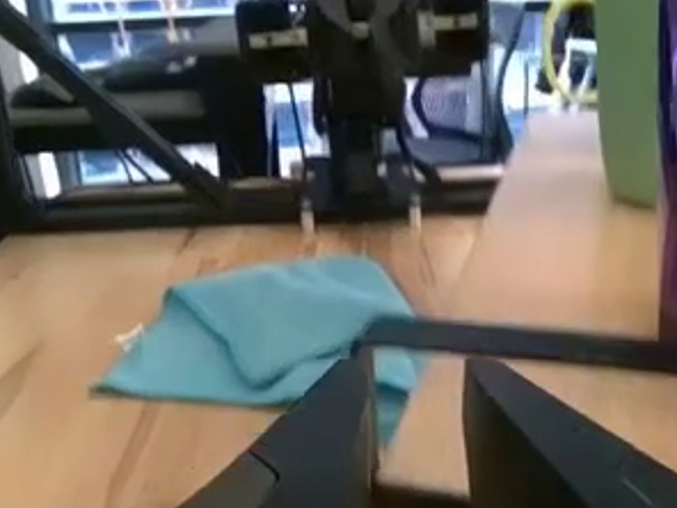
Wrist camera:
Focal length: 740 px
Need the farther of the spot at column 44, row 282 and the spot at column 289, row 312 from the camera.
Answer: The spot at column 44, row 282
Assess if the spot at column 321, row 239 is at a larger distance from the camera than the spot at column 229, row 433. (Y/N)
Answer: Y
please estimate depth for the spot at column 241, row 426
Use inches.
Answer: 17.1 in
Taking 20 in as the threshold, is the spot at column 399, row 145 beyond it from the camera? (Y/N)
Answer: Y
please estimate depth for the spot at column 394, row 12
Use inches.
Answer: 20.9 in
